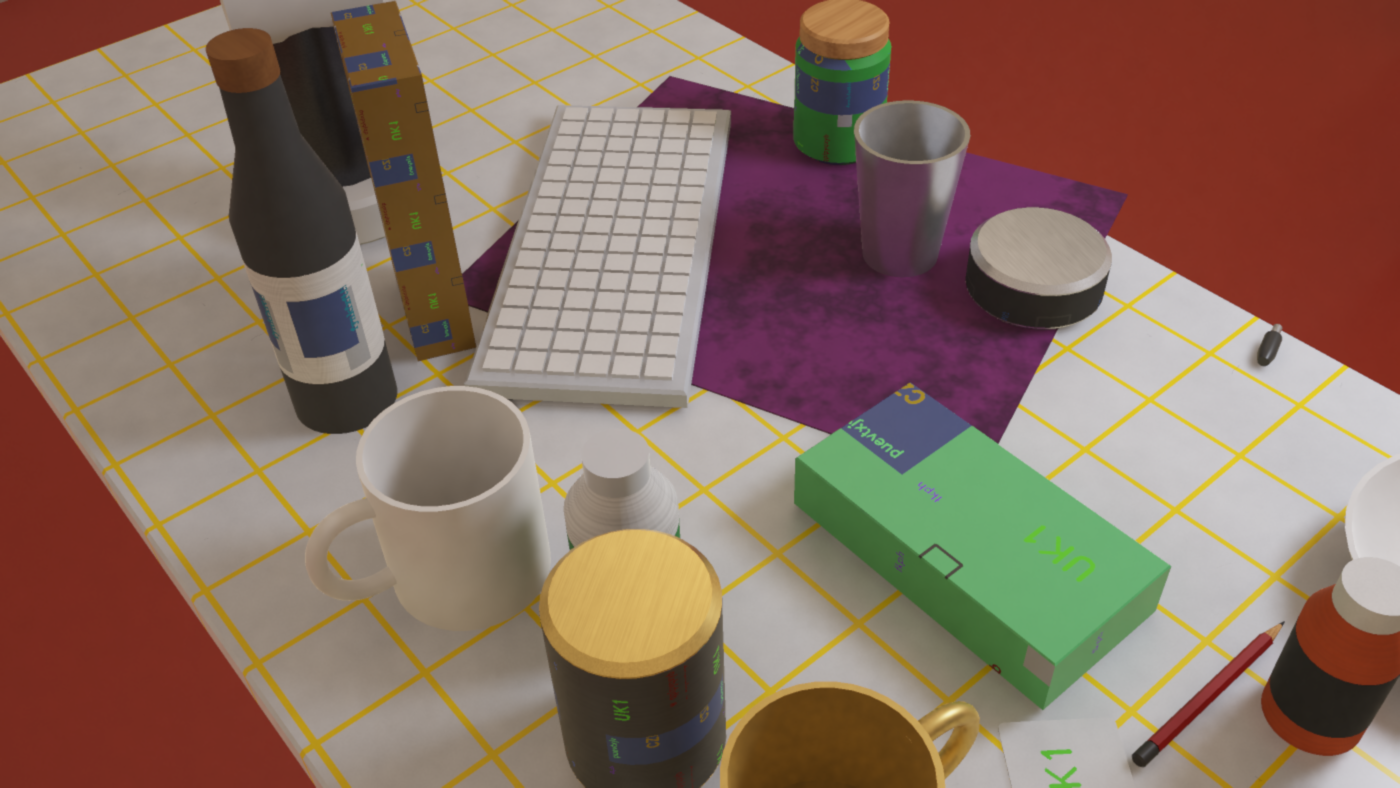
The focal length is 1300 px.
distance camera to the bottle at (299, 247): 0.656 meters.
the spot at (896, 705) → the box at (405, 175) length: 0.385 meters.
Distance (the bottle at (299, 247), the jar at (838, 76)): 0.388 meters.
depth reading for the jar at (838, 76): 0.868 meters.
